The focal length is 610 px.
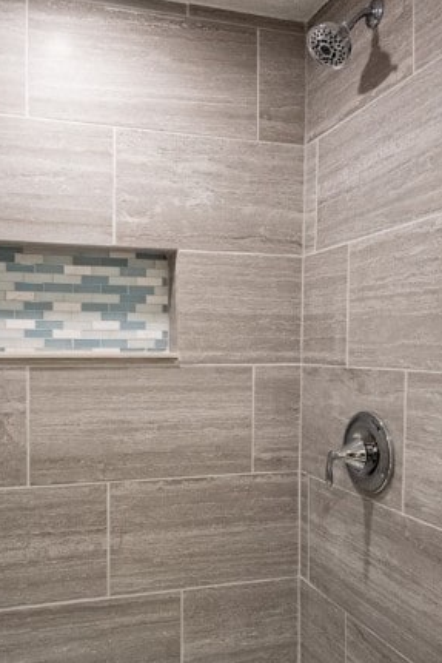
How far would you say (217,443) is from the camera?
175 cm

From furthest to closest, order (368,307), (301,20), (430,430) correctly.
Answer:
(301,20) → (368,307) → (430,430)

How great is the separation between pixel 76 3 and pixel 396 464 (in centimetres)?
142

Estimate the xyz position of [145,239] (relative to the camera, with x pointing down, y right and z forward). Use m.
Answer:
(-0.25, -0.21, 1.69)

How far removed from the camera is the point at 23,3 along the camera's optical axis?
160cm

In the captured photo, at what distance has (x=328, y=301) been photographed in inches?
67.5

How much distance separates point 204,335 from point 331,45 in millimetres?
779

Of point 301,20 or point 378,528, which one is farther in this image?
point 301,20

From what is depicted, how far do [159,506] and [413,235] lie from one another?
0.97m

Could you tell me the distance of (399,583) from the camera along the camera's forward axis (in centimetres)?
138

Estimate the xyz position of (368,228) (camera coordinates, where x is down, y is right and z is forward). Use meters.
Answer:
(-0.25, 0.36, 1.55)

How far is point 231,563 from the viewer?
1.76 meters

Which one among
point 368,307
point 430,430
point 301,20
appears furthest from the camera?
point 301,20

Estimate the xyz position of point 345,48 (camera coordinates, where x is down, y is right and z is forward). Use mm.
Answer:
(-653, 286, 1496)

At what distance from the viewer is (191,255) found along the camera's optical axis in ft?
5.68

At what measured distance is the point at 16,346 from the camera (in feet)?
5.39

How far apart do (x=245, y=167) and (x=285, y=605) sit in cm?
130

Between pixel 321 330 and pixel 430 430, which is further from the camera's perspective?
pixel 321 330

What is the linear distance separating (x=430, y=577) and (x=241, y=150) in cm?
120

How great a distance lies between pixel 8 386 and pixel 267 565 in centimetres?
91

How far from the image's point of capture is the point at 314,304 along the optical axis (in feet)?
5.85

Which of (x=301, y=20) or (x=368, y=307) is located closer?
(x=368, y=307)

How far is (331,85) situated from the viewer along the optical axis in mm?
1736
